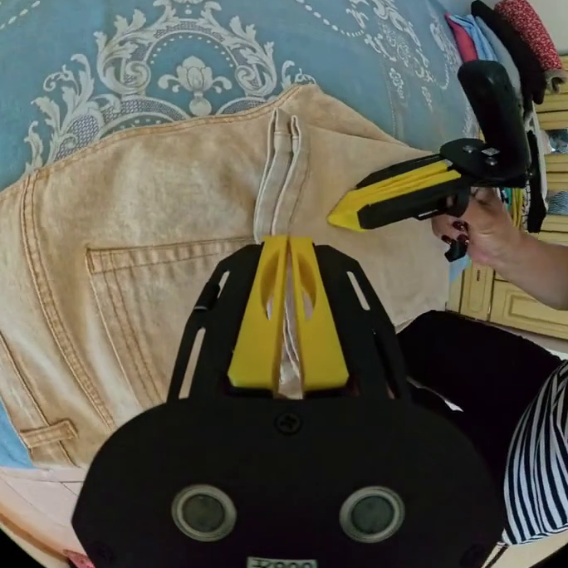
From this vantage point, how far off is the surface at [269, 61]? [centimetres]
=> The camera is 14 cm from the surface at [269, 61].
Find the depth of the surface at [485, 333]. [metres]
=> Estimated at 0.31 m.
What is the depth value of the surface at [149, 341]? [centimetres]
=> 14 cm from the camera.
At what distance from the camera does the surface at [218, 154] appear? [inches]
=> Roughly 5 in from the viewpoint.
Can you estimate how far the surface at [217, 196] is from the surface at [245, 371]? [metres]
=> Estimated: 0.11 m.
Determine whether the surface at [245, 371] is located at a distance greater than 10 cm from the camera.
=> No.
